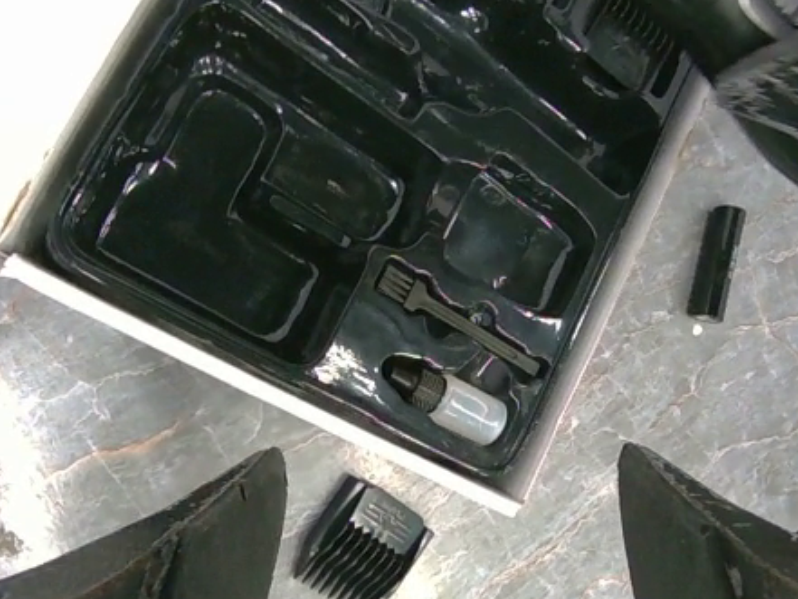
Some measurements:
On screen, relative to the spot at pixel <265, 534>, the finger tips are higher.
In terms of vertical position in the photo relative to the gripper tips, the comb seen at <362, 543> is further down.
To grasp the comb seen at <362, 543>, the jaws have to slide left.
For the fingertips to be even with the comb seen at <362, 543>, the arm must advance 61 millimeters.
